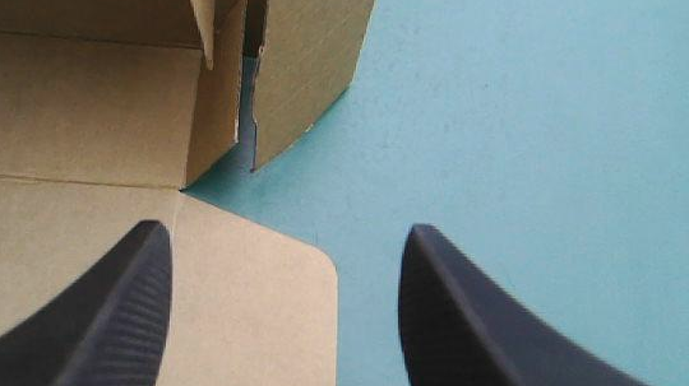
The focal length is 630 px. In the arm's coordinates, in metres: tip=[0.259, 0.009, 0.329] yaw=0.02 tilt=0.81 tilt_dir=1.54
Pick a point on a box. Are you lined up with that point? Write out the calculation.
Box: at (83, 41)
Spot straight below the gripper: (251, 354)
Offset right in the image ≈ -0.119 m
Offset up in the image ≈ 0.190 m
Image right, in the arm's axes = (cos(yaw), sin(yaw)) = (cos(0.02), sin(0.02)) = (1.000, 0.020)
Image up, in the arm's axes = (-sin(yaw), cos(yaw)) = (-0.020, 1.000)
Move = offset right × image right + offset up × image up = -0.119 × (1.000, 0.020) + 0.190 × (-0.020, 1.000) = (-0.123, 0.188) m
Target = tip + move = (0.259, 0.009) + (-0.123, 0.188) = (0.136, 0.197) m
Length of the move = √((-0.123)² + 0.188²) = 0.225 m
Lined up (within 0.02 m)? 0.225 ≥ 0.02, so no
